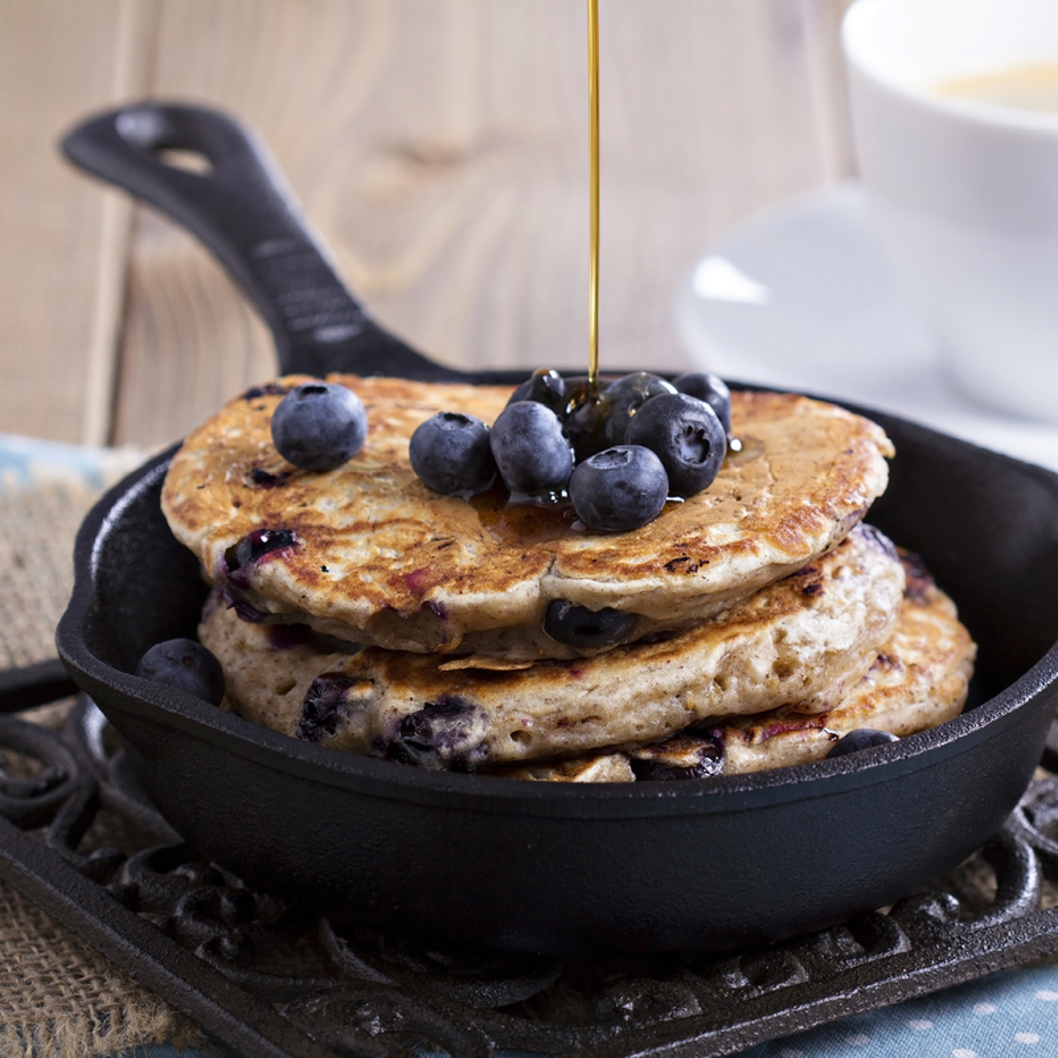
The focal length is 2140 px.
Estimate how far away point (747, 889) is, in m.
0.285
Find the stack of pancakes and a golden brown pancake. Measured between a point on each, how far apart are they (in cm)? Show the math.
Stack of pancakes: at (487, 575), depth: about 29.2 cm
Golden brown pancake: at (496, 545), depth: about 30.1 cm
Offset in the image plane: about 0.4 cm
Depth offset = 30.1 - 29.2 = 0.9 cm
Total distance = sqrt(offset in the image plane^2 + depth offset^2) = sqrt(0.4^2 + 0.9^2) = 1.0 cm
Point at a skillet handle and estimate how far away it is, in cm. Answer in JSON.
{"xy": [245, 233], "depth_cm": 43.3}
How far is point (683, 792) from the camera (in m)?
0.270
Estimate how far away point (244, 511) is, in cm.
31.5
